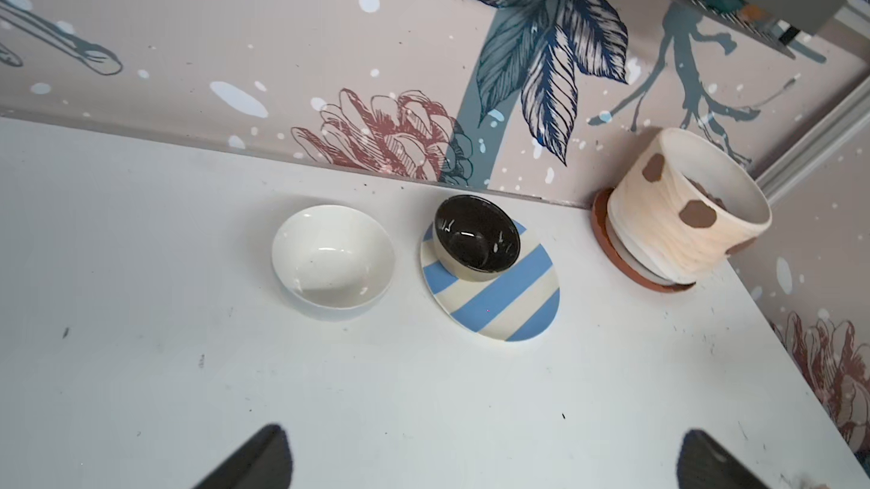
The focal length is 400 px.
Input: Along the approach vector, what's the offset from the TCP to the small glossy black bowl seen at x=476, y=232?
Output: The small glossy black bowl seen at x=476, y=232 is 40.6 centimetres ahead.
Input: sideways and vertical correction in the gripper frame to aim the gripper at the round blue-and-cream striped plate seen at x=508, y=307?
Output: Aligning the claw with the round blue-and-cream striped plate seen at x=508, y=307 in the end effector's frame takes 2.7 centimetres right and 24.6 centimetres down.
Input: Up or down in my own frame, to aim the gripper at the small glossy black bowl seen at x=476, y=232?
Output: In the end effector's frame, the vertical direction toward the small glossy black bowl seen at x=476, y=232 is down.
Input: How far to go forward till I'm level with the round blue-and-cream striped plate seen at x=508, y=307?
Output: It's 35.3 centimetres.
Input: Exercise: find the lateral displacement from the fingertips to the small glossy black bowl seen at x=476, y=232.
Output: That's 1.4 centimetres left.
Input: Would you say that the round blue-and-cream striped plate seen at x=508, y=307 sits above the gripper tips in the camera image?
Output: Yes.
